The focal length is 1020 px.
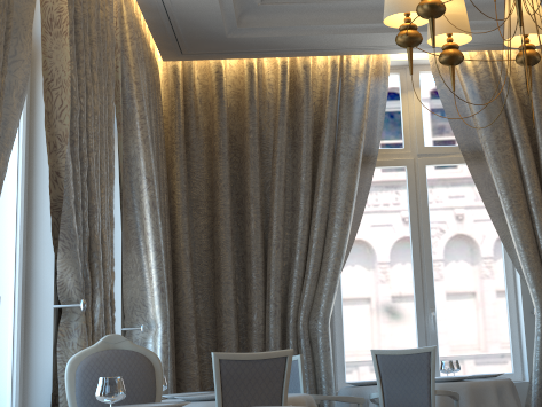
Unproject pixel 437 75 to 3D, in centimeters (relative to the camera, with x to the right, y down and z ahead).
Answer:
(169, -131, 1022)

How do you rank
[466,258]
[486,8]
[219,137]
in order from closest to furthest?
[486,8]
[219,137]
[466,258]

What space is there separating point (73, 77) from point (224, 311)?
13.0 feet

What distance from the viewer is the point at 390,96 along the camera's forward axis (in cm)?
1716

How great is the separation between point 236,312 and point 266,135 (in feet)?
5.90

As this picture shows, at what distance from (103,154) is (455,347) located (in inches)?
426

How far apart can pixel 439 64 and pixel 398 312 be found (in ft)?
23.3

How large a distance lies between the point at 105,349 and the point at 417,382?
8.86ft

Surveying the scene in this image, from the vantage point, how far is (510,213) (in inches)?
384

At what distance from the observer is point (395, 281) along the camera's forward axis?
16.7m

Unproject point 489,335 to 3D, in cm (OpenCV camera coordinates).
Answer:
(356, 214, 1649)

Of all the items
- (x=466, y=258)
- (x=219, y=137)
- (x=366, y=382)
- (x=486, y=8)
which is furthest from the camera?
(x=466, y=258)

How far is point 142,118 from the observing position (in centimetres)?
841

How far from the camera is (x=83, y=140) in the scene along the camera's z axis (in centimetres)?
640

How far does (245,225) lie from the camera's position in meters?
9.93

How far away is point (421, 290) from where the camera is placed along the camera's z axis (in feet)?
33.5

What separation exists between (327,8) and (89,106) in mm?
3511

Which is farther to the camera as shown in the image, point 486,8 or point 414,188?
point 414,188

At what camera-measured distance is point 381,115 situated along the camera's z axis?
10182 mm

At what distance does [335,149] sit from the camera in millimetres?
10238

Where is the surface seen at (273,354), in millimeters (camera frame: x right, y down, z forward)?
(18, 839, 5779)

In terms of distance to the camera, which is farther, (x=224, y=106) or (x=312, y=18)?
(x=224, y=106)
